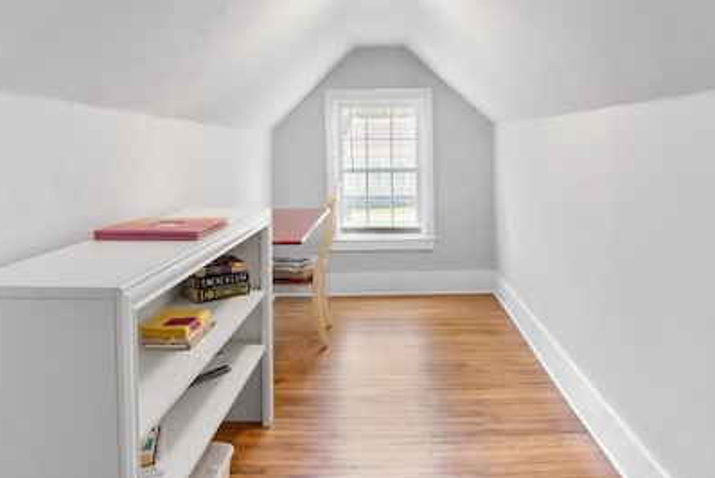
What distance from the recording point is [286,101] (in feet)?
16.8

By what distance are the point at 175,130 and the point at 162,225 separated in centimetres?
108

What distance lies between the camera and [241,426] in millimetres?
3190

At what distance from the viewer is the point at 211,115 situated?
372 centimetres

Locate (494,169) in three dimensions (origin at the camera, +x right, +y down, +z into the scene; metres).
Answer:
(1.23, -0.63, 5.67)

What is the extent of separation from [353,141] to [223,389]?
11.8ft

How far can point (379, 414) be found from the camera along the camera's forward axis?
10.8ft

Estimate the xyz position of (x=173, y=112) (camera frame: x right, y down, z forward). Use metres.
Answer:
(-0.90, -0.62, 3.12)

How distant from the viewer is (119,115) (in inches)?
101

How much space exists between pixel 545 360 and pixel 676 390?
173 centimetres

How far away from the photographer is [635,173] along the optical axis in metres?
2.48

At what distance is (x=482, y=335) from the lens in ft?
14.9

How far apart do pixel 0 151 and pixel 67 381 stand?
2.30 ft

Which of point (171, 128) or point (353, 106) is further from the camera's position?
point (353, 106)

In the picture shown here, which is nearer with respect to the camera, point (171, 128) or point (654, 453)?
point (654, 453)

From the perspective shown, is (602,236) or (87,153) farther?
(602,236)

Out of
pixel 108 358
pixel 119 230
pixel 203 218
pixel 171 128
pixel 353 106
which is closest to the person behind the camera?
pixel 108 358

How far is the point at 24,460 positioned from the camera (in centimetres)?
152

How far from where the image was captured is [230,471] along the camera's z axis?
9.05 feet

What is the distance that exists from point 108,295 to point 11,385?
29 centimetres

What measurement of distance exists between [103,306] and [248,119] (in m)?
3.27

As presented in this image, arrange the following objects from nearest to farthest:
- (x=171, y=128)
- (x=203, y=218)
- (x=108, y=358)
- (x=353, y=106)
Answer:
(x=108, y=358)
(x=203, y=218)
(x=171, y=128)
(x=353, y=106)

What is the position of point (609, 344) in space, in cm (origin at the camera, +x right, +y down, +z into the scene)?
(111, 46, 284)
